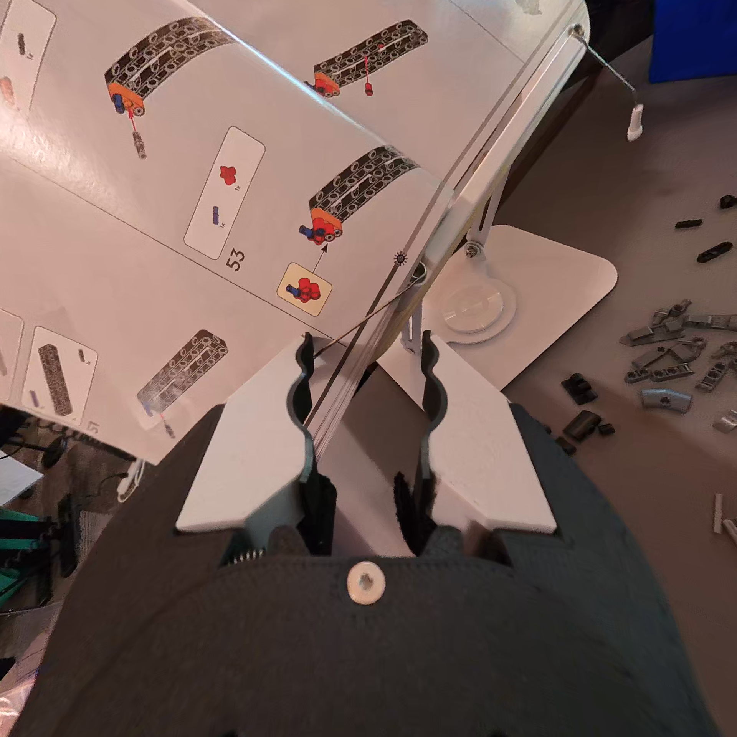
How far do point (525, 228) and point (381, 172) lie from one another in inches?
11.77

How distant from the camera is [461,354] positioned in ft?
1.052

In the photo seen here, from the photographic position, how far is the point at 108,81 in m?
0.123

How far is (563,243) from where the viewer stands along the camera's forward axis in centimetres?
33.0

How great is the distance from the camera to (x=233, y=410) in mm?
89

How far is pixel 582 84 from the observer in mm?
432

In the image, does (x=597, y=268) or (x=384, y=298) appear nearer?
(x=384, y=298)

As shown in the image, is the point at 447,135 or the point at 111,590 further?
the point at 447,135

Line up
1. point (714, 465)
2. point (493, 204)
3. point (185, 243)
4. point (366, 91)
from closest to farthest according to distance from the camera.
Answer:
point (185, 243) → point (366, 91) → point (714, 465) → point (493, 204)

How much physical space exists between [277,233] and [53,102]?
99mm

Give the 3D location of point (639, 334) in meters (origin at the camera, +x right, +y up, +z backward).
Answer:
(0.220, 0.027, -0.251)

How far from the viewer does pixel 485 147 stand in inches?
6.93

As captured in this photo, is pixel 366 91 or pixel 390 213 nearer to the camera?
pixel 390 213

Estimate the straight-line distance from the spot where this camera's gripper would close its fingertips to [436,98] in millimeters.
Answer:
143

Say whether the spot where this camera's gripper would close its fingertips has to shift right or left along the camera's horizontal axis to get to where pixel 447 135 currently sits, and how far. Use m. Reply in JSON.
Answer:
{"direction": "right", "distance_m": 0.044}

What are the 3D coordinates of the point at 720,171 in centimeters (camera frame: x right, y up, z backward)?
(33.0, 18.5, -29.0)

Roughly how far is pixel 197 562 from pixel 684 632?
0.271m

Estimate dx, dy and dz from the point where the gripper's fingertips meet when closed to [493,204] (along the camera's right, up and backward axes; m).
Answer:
(0.119, 0.140, -0.141)

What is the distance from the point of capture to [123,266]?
0.139 m

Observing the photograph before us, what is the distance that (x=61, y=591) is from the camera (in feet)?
5.242

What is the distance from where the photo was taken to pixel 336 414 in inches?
6.38

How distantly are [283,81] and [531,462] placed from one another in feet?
0.564

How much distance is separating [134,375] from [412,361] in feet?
0.826

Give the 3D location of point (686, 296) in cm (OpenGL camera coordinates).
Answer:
(26.3, 5.9, -25.6)

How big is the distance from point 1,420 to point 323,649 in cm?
179.5

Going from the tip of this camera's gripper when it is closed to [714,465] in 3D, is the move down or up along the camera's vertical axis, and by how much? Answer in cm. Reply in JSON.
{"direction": "down", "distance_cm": 7.9}

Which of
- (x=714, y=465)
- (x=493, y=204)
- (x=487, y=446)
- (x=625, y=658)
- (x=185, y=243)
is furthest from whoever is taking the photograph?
(x=493, y=204)
